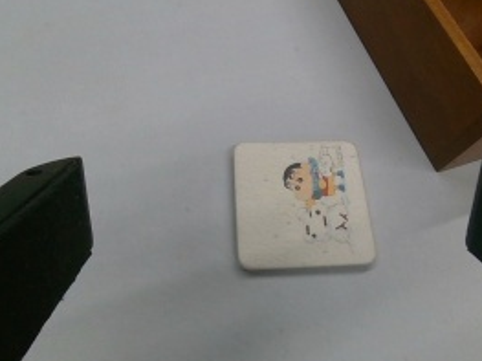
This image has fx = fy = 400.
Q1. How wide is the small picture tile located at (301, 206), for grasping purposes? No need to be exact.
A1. 6cm

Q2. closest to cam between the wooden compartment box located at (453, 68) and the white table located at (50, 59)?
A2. the wooden compartment box

